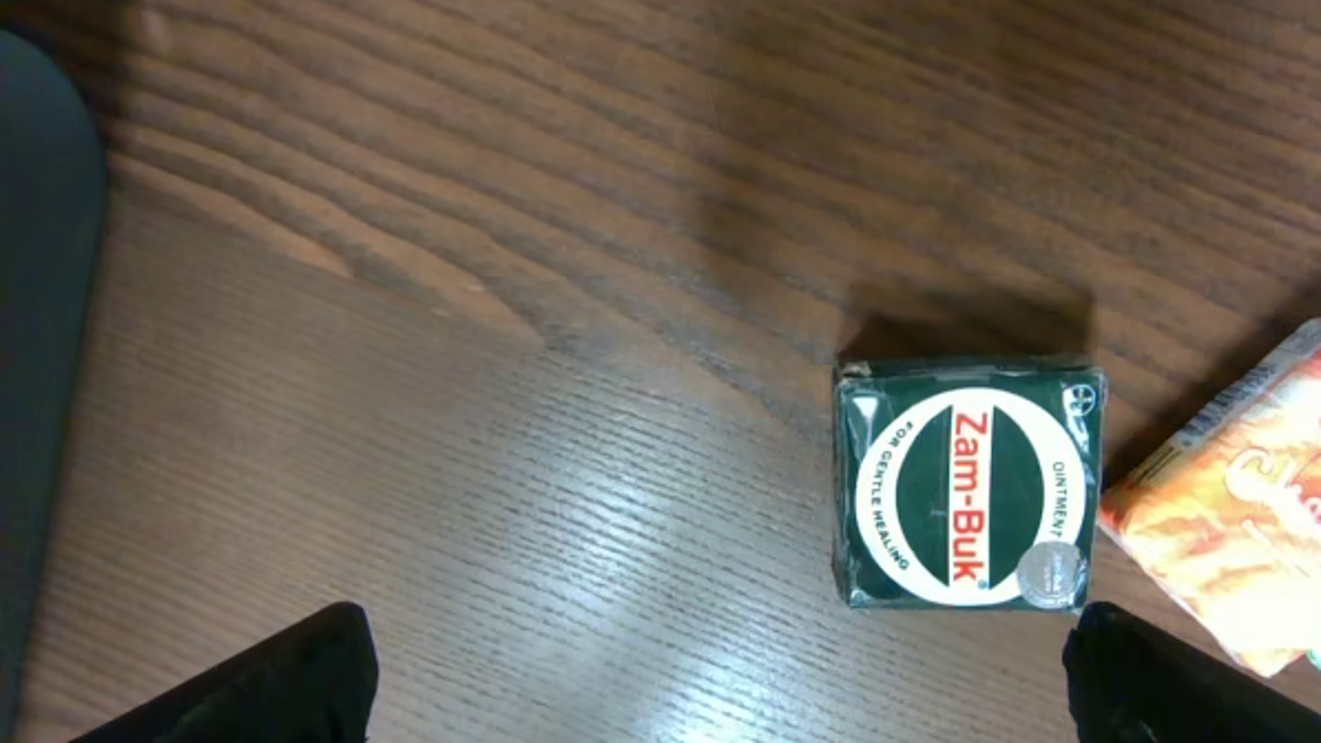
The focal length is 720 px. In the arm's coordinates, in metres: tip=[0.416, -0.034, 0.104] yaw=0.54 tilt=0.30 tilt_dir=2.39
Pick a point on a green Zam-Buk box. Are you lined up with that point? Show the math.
Green Zam-Buk box: at (965, 434)
Going straight down, the gripper lands at: (744, 446)
Error right in the image ≈ 0.053 m
Error up in the image ≈ 0.011 m
Image right, in the arm's axes = (cos(yaw), sin(yaw)) = (cos(0.54), sin(0.54)) = (0.858, 0.514)
Image up, in the arm's axes = (-sin(yaw), cos(yaw)) = (-0.514, 0.858)
Move = error right × image right + error up × image up = 0.053 × (0.858, 0.514) + 0.011 × (-0.514, 0.858) = (0.040, 0.037) m
New position = tip + move = (0.416, -0.034) + (0.040, 0.037) = (0.456, 0.003) m
Length of the move = √(0.040² + 0.037²) = 0.054 m
Lined up (within 0.02 m)? 0.054 ≥ 0.02, so no
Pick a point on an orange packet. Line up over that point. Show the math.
Orange packet: at (1262, 516)
Going straight down, the gripper lands at: (744, 446)
Error right in the image ≈ 0.122 m
Error up in the image ≈ -0.006 m
Image right, in the arm's axes = (cos(yaw), sin(yaw)) = (cos(0.54), sin(0.54)) = (0.858, 0.514)
Image up, in the arm's axes = (-sin(yaw), cos(yaw)) = (-0.514, 0.858)
Move = error right × image right + error up × image up = 0.122 × (0.858, 0.514) + (-0.006) × (-0.514, 0.858) = (0.108, 0.058) m
New position = tip + move = (0.416, -0.034) + (0.108, 0.058) = (0.524, 0.024) m
Length of the move = √(0.108² + 0.058²) = 0.123 m
Lined up already (within 0.02 m)? 0.123 ≥ 0.02, so no
